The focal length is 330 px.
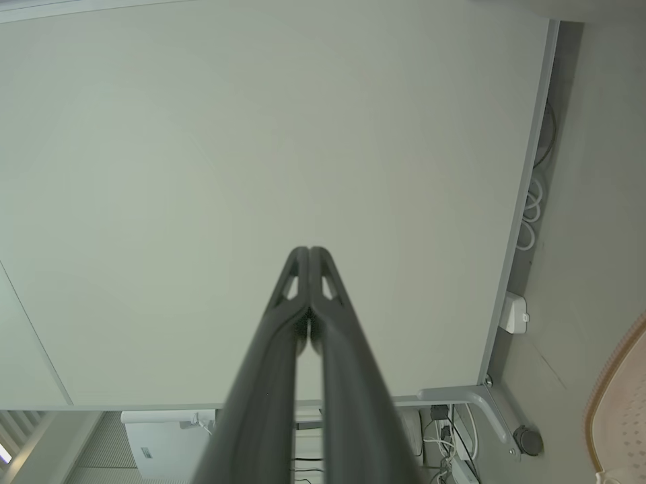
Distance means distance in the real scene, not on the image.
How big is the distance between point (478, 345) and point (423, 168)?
1.662 ft

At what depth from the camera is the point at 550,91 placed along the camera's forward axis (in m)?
0.675

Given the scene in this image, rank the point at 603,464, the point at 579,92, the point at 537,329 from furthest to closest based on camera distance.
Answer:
the point at 537,329 → the point at 579,92 → the point at 603,464

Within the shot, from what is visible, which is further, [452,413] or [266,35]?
[452,413]

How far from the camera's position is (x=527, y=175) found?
26.21 inches

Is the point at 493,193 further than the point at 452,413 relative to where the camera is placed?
No

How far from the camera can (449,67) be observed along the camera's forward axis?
574 millimetres

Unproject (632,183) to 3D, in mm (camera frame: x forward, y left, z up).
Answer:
(509, -484, 91)

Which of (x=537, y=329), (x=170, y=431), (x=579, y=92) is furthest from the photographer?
(x=170, y=431)

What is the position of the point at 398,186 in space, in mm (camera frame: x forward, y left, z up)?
(663, -148, 111)

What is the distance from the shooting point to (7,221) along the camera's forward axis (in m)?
0.649

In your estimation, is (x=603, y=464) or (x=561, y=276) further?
(x=561, y=276)

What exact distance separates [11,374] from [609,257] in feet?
4.672

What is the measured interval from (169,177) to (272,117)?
0.767ft

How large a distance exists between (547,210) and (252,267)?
0.656m

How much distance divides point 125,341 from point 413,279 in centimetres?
72.1

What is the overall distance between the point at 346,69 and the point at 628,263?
1.843 ft

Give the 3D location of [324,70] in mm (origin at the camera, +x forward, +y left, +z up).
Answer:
(565, -1, 298)

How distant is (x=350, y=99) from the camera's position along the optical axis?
588 mm

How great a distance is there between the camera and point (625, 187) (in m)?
0.522

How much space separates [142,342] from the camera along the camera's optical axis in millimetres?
806

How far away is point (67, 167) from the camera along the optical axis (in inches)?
24.01

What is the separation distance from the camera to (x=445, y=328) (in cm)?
82.8
